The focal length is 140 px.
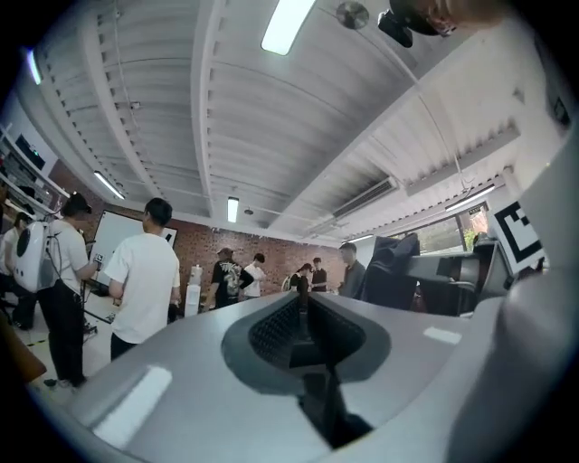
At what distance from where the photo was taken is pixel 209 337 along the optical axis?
48mm

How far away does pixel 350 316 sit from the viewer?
0.225ft

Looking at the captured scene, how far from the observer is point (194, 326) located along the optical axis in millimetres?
54
